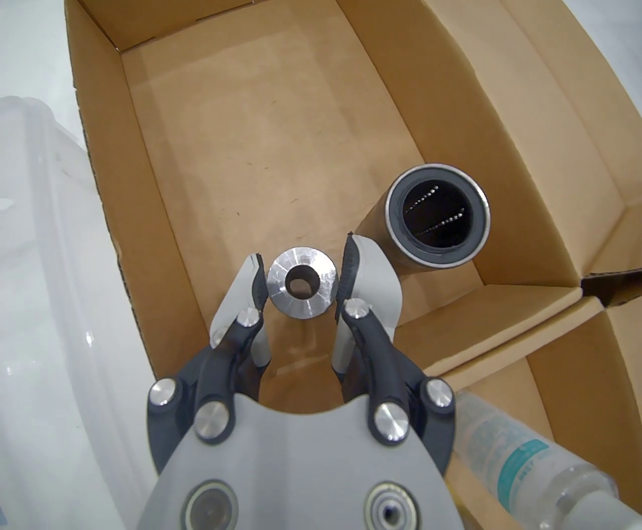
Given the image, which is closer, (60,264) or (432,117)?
(60,264)

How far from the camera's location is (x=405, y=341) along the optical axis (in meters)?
0.15

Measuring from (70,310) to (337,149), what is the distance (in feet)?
0.60

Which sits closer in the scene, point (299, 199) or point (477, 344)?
point (477, 344)

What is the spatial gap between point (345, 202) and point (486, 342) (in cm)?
12.5

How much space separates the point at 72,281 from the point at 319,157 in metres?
0.17

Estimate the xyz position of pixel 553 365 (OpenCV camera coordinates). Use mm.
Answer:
(167, 76, 151)

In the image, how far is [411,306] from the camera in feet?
0.57

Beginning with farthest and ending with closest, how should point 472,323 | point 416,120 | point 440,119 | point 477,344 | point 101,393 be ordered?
1. point 416,120
2. point 440,119
3. point 472,323
4. point 477,344
5. point 101,393

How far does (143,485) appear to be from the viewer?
3.04 inches

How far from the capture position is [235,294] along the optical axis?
10.0 centimetres

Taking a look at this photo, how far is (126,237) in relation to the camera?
0.399ft

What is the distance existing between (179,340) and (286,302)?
0.218 ft

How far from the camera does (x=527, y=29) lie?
22.5 cm

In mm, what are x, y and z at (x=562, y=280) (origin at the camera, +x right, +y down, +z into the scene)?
(137, 14, 120)

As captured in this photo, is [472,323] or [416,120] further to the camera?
[416,120]

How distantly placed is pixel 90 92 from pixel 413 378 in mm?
227

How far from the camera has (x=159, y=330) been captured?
118 mm

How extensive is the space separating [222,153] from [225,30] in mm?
120

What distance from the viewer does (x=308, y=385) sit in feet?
0.47

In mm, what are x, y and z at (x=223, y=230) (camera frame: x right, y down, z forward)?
(-67, -19, 180)

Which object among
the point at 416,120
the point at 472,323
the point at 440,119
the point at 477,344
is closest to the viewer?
the point at 477,344

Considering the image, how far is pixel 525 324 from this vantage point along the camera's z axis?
0.358ft
